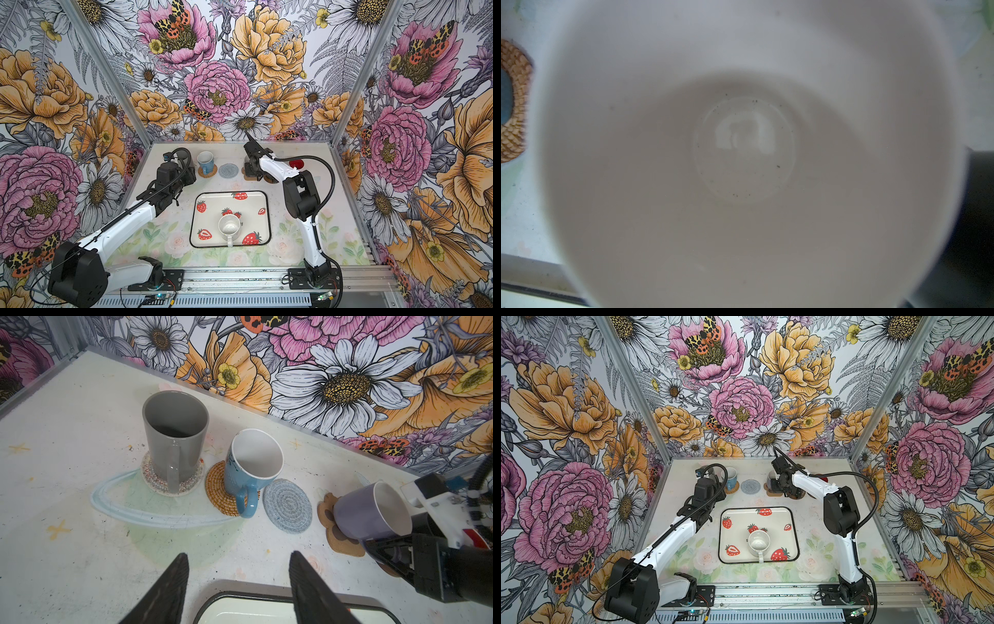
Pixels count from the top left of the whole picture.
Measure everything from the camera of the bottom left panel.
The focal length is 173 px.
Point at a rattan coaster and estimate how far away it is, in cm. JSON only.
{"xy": [216, 486], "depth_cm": 32.1}
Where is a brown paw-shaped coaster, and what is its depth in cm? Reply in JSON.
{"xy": [342, 545], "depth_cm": 34.4}
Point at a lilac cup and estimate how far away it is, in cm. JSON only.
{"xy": [368, 513], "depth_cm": 28.6}
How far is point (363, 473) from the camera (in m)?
0.492
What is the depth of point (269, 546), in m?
0.301
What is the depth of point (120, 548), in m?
0.234
